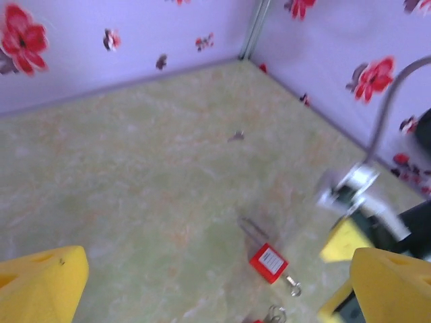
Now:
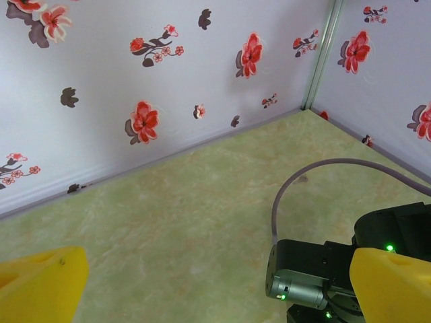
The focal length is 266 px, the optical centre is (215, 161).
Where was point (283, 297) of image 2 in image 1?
moved
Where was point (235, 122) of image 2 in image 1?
[161, 62]
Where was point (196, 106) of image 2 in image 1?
[108, 31]
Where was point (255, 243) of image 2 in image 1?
[179, 212]
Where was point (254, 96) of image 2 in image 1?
[187, 32]
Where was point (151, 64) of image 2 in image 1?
out of view
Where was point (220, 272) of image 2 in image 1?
[132, 253]
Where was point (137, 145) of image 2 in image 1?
[13, 77]
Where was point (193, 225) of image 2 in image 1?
[97, 191]
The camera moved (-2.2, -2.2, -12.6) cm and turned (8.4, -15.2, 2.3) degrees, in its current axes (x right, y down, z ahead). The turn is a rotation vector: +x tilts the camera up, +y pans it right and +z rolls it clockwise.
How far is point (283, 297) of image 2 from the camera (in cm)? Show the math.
In image 1: it moved, so can't triangulate
Depth by eye ≈ 27.4 cm
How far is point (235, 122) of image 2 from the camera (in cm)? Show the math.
In image 1: (161, 62)
Lens distortion: small
Corrected for the turn = (161, 62) rotated by (-8.4, 15.2, -2.3) degrees = (230, 107)
Shift in y = 107 - 122 = -15 px
Pixels from centre = 107 - 161 = -54 px
Depth = (focal length × move down - pixels from centre × move ahead) / shift = (266 × (-2.2) - (-54) × (-12.6)) / (-15) = (-585.2 - 680.4) / (-15) = -1265.6 / (-15) = 84.4 cm
